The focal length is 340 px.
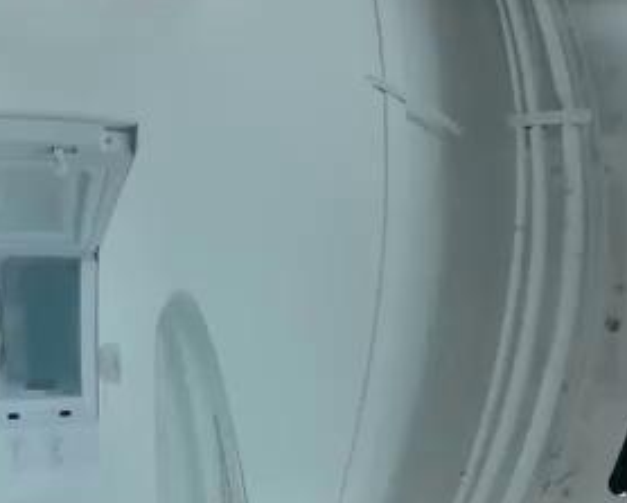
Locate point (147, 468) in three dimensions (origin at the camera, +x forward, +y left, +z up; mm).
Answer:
(766, 450, -619)

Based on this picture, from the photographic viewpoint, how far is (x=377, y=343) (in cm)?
151.0

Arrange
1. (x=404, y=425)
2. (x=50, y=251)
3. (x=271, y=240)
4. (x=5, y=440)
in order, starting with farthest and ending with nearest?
(x=404, y=425) → (x=271, y=240) → (x=50, y=251) → (x=5, y=440)

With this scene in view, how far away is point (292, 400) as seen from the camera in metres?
1.181

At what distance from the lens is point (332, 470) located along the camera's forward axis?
1.312 metres

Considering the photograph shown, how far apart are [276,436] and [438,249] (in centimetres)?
124.5

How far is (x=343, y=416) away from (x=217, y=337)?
0.699 m

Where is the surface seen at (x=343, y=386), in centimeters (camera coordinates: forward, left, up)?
(136.2, -14.6, -53.0)

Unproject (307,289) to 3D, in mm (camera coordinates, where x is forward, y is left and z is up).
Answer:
(1264, 17, -134)

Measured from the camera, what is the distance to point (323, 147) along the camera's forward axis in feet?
4.572

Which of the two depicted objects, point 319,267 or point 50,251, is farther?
point 319,267

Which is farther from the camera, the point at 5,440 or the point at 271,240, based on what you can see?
the point at 271,240

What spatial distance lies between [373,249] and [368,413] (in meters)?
0.705

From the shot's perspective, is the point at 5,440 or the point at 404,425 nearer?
the point at 5,440

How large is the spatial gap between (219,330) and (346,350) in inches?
22.68

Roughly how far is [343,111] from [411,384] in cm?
124.9

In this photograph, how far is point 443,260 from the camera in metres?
1.890

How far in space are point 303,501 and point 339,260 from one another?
99.5 cm

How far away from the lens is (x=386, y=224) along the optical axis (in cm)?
159.3

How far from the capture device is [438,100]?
2031mm

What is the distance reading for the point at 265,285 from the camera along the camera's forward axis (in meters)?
1.142

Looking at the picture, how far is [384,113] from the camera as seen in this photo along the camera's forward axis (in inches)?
66.09

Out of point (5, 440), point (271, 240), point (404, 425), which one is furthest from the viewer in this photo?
point (404, 425)
